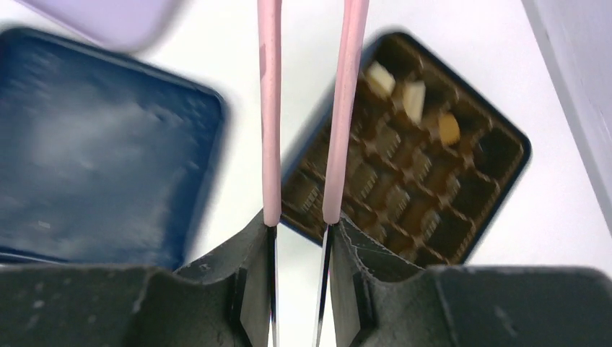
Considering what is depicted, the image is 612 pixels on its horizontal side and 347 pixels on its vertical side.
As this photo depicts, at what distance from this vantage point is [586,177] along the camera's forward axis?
1.223 feet

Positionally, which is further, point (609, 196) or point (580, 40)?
point (609, 196)

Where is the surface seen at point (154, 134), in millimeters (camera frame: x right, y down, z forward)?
(-130, -35, 269)

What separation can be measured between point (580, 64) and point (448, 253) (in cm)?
27.2

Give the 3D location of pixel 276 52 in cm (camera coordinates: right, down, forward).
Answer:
(-0.9, -3.8, 9.6)

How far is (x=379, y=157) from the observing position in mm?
265

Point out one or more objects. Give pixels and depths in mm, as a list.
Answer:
- box (520, 137): 281 mm

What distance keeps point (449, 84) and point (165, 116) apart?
0.810 feet

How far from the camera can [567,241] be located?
1.223 feet

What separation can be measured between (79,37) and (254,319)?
0.937ft

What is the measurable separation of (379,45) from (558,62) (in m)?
0.261

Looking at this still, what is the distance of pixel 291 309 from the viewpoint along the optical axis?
0.310 m

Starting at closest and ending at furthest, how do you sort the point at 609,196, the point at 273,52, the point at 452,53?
the point at 273,52
the point at 452,53
the point at 609,196

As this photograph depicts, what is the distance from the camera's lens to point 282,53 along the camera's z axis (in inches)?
11.30

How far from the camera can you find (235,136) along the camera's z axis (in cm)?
28.5

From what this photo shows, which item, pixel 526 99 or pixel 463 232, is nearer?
pixel 463 232

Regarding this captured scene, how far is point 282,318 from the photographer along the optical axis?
30.9 cm

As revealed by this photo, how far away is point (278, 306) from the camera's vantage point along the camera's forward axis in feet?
1.006
